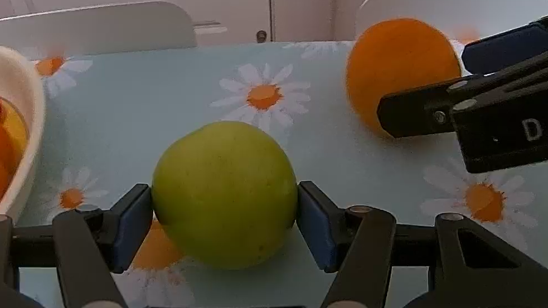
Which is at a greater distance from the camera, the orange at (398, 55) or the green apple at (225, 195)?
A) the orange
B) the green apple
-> A)
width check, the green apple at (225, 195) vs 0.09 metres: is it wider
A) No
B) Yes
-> A)
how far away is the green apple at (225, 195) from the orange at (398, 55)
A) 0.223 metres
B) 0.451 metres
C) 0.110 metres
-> C)
